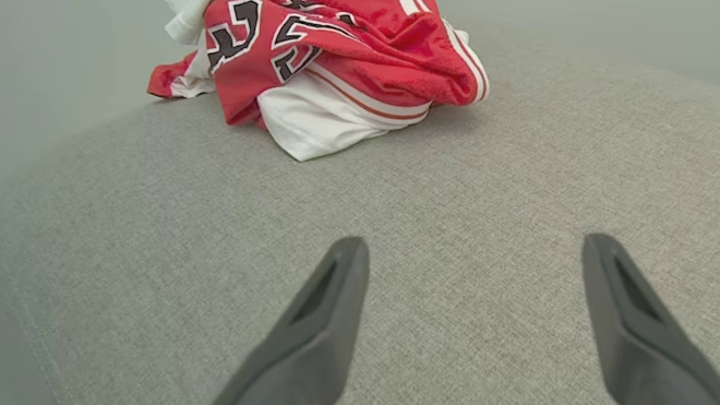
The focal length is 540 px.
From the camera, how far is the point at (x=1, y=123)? Approximately 72.4 centimeters.
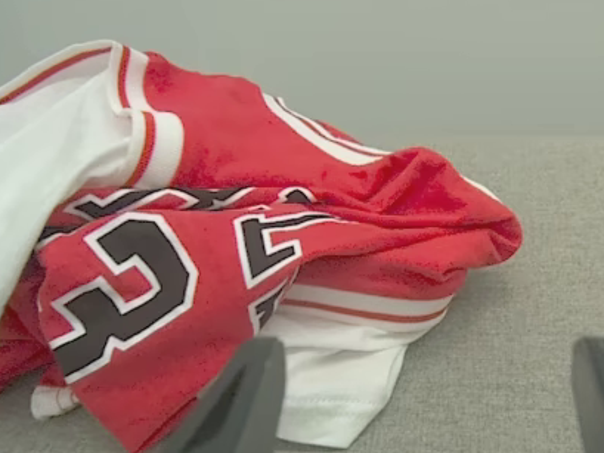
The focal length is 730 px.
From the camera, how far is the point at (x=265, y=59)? Approximately 81.7 centimeters.
